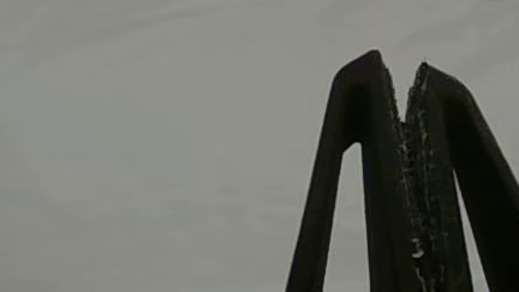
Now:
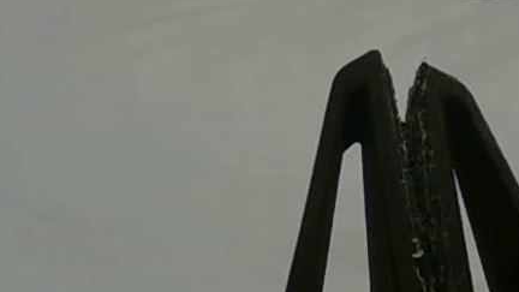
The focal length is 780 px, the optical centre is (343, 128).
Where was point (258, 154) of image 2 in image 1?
[259, 154]
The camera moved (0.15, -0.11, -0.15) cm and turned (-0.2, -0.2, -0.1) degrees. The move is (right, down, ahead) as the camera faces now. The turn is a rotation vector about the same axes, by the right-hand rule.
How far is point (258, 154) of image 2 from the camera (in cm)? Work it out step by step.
In image 1: (259, 154)
Lens distortion: small
Without the rotation = (259, 154) rotated by (0.2, 0.2, 0.1) degrees = (262, 151)
Shift in x = 262 - 258 = 4 px, too small to triangulate
Estimated depth ≈ 34.7 cm
